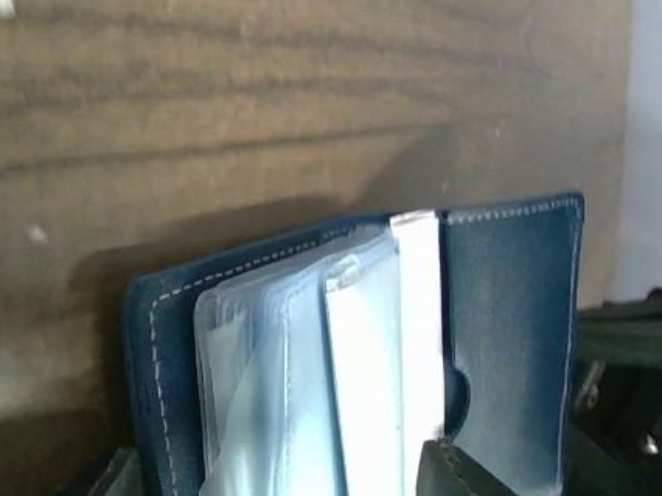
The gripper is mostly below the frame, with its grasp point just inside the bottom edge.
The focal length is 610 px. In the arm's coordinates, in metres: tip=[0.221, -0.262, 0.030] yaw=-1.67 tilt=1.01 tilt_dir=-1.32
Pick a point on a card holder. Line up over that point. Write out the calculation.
Card holder: pixel (512, 255)
Where the gripper would land: (229, 466)
Error right in the image ≈ 0.099 m
Error up in the image ≈ 0.025 m
Image right, in the arm's axes = (cos(yaw), sin(yaw)) = (cos(-1.67), sin(-1.67)) = (-0.099, -0.995)
Image up, in the arm's axes = (-sin(yaw), cos(yaw)) = (0.995, -0.099)
Move = error right × image right + error up × image up = 0.099 × (-0.099, -0.995) + 0.025 × (0.995, -0.099) = (0.015, -0.101) m
Goal = tip + move = (0.221, -0.262) + (0.015, -0.101) = (0.236, -0.363) m
Distance to move = √(0.015² + (-0.101)²) = 0.102 m
Already lined up (within 0.02 m)? 0.102 ≥ 0.02, so no
